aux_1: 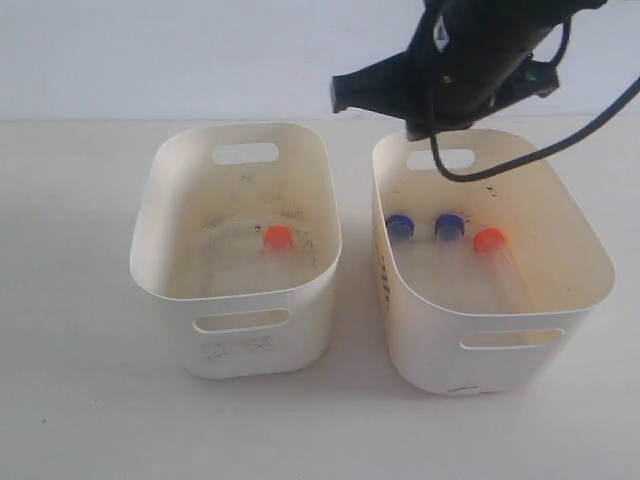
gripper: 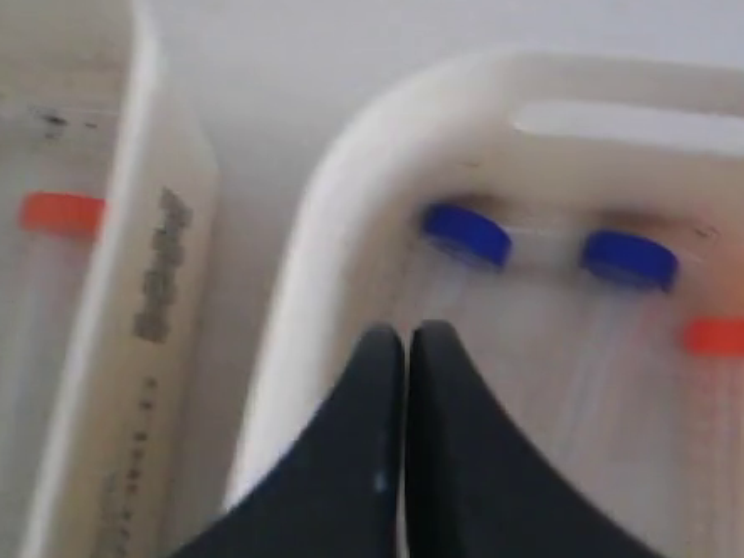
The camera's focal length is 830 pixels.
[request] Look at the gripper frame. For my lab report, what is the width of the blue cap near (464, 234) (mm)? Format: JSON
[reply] {"answer_mm": 18}
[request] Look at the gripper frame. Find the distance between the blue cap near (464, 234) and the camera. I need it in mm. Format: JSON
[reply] {"answer_mm": 300}
